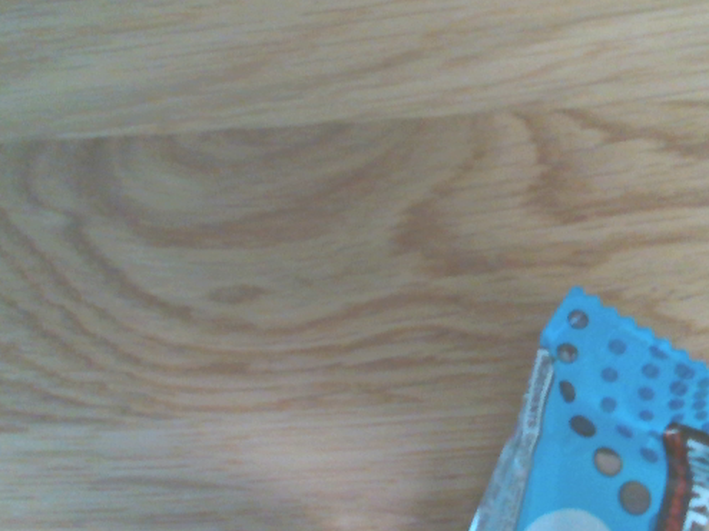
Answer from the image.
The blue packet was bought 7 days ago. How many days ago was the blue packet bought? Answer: 7 days ago
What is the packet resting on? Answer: The packet is resting on a wooden surface.
Can you tell how far the blue wrapper @ 616,467 is from the camera? Round it. Spell it out. Answer: Thirteen centimetres
Say the depth of the spot at 612,252. Round it. Spell it out. Answer: Fifteen centimetres
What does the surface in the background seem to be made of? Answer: Wood
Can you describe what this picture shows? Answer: A blue packet with a dotted pattern lies partly in view at the lower right of a light brown wood-grain surface.
